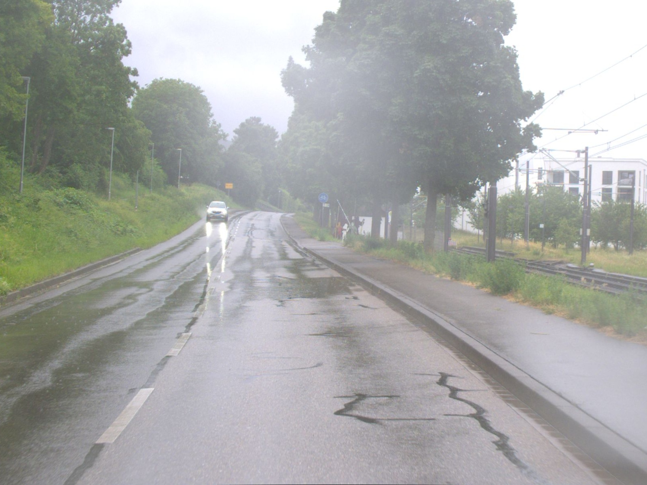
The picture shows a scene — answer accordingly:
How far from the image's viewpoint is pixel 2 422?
1044cm

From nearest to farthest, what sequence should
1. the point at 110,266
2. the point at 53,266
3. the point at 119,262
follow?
the point at 53,266 → the point at 110,266 → the point at 119,262

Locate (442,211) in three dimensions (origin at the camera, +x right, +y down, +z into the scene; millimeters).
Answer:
(3833, -973, 44557)

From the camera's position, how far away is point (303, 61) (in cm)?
6517

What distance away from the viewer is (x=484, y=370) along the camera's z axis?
14.4 metres

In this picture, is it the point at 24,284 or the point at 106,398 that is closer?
the point at 106,398

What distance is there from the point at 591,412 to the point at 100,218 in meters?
45.6

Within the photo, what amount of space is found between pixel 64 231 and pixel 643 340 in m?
29.6

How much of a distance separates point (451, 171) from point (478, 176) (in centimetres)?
87

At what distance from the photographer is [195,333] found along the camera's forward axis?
1817cm

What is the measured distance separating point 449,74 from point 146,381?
30.3m

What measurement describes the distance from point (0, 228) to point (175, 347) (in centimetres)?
1629

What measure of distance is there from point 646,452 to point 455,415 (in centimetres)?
258

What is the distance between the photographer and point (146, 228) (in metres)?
62.3

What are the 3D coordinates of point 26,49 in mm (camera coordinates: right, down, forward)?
(-9546, -6159, 44604)

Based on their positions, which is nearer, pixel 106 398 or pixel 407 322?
pixel 106 398

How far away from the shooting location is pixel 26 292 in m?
25.2

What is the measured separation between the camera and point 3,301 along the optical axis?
22.5 m

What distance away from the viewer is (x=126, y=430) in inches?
392

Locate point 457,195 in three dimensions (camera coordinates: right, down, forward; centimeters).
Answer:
(426, -148, 4383)

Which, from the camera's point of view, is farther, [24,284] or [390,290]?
[390,290]

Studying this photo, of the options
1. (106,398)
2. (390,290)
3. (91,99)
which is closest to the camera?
(106,398)

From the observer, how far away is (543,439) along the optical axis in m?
9.91
